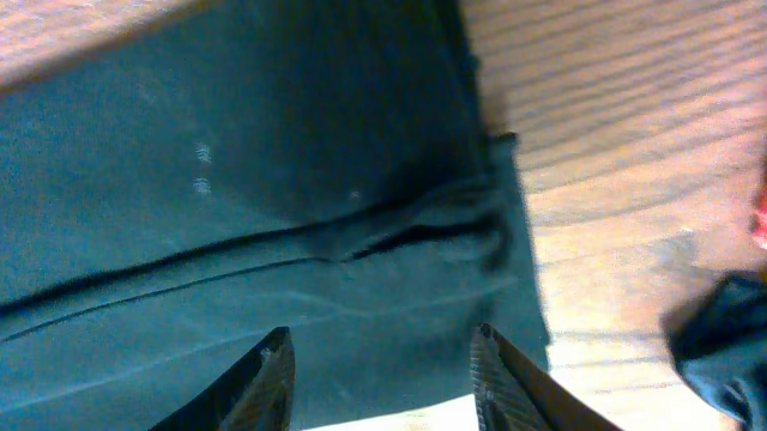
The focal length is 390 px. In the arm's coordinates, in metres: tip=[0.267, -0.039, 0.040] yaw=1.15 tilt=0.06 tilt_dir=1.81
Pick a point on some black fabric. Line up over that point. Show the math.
Black fabric: at (259, 177)
Going straight down, the gripper lands at: (374, 256)
Offset right in the picture ≈ -0.039 m
Offset up in the picture ≈ 0.030 m
Picture right, in the arm's axes = (cos(yaw), sin(yaw)) = (cos(1.15), sin(1.15)) = (0.408, 0.913)
Picture up, in the arm's axes = (-sin(yaw), cos(yaw)) = (-0.913, 0.408)
Move = offset right × picture right + offset up × picture up = -0.039 × (0.408, 0.913) + 0.030 × (-0.913, 0.408) = (-0.043, -0.023) m
New position = tip + move = (0.267, -0.039) + (-0.043, -0.023) = (0.224, -0.062) m
Distance to move = √((-0.043)² + (-0.023)²) = 0.049 m
Already lined up (within 0.02 m)? 0.049 ≥ 0.02, so no
